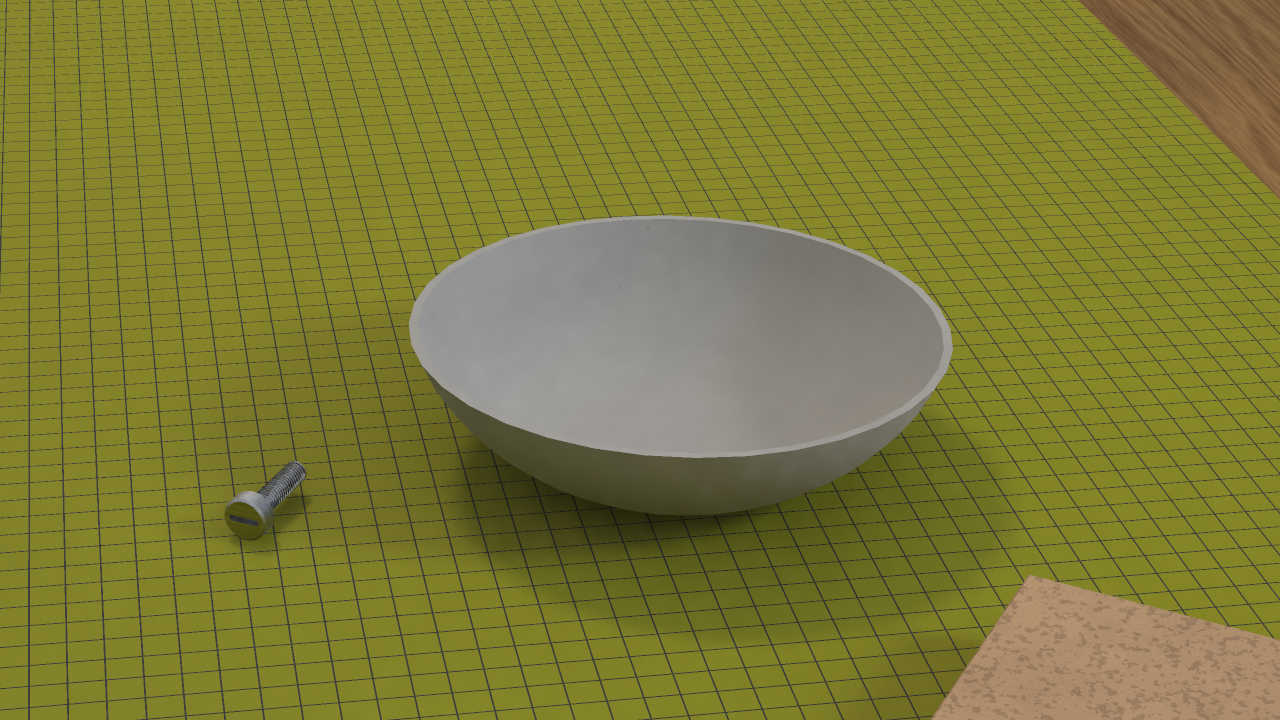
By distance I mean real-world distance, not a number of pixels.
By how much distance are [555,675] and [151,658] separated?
121mm

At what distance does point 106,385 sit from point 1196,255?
437 mm

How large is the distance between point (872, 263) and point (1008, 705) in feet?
0.804

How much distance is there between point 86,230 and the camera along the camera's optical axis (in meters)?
1.078

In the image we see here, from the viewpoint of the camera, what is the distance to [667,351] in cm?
97.7

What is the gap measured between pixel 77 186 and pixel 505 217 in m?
0.179

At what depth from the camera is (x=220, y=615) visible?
829 millimetres

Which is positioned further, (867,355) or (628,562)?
(867,355)

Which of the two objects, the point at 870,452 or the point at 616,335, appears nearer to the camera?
the point at 870,452

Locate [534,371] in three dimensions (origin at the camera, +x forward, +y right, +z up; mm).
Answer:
(954, -37, -4)

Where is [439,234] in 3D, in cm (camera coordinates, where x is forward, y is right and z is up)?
(108.6, -8.1, 5.0)

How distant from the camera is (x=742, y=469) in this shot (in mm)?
835

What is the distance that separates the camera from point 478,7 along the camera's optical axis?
1327 mm

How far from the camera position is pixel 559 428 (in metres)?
0.934

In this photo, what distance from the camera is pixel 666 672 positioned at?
80.9 cm

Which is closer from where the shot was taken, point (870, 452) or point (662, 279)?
point (870, 452)

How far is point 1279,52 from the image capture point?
379.9cm
